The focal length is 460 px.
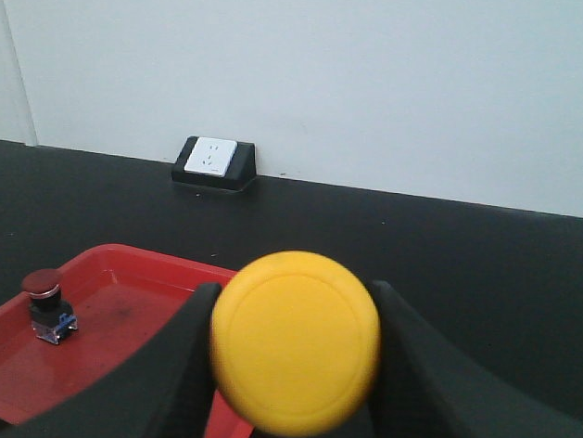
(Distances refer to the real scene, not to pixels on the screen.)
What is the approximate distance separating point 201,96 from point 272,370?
0.899 m

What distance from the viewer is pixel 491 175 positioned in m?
0.806

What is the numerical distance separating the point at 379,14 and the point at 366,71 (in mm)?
93

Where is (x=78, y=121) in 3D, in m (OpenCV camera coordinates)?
(-0.485, -0.223, 1.049)

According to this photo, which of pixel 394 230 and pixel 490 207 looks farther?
pixel 490 207

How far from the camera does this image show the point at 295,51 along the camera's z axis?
2.665 ft

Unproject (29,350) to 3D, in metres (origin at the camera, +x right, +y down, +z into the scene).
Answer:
(-0.284, 0.142, 0.509)

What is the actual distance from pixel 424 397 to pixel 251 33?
83.4cm

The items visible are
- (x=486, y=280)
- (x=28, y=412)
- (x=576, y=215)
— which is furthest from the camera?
(x=576, y=215)

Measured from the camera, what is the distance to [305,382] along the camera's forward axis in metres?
0.096

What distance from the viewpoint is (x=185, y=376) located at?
8.2 centimetres

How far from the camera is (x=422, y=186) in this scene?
2.804 feet

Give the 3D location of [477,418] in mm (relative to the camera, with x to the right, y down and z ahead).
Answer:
(27, 29, 69)

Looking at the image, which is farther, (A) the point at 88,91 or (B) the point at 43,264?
(A) the point at 88,91

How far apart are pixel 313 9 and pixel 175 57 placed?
0.967 feet

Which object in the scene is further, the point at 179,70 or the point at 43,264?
the point at 179,70

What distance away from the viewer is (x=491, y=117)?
761 mm

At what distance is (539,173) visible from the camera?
0.780 m

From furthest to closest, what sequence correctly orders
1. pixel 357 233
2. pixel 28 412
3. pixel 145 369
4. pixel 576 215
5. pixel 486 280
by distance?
pixel 576 215, pixel 357 233, pixel 486 280, pixel 28 412, pixel 145 369

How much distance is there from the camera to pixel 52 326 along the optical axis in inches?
19.80

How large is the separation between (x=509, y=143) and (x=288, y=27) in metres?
0.424

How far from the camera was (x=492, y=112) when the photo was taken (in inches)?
29.78

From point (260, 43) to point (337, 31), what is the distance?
0.144m
